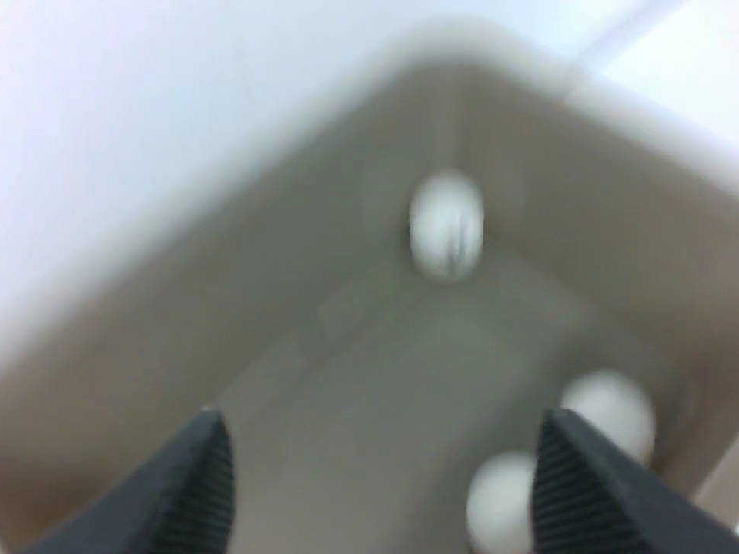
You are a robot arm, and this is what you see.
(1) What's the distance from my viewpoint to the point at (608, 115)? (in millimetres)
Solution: Somewhere near 307 millimetres.
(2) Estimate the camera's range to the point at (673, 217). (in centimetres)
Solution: Roughly 30.4 centimetres.
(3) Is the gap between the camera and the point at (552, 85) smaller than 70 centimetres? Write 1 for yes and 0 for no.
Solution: 1
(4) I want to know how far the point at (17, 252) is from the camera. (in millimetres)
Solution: 274 millimetres from the camera.
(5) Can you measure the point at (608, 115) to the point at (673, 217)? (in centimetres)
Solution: ~5.3 centimetres
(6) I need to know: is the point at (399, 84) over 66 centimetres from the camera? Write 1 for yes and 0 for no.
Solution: 0
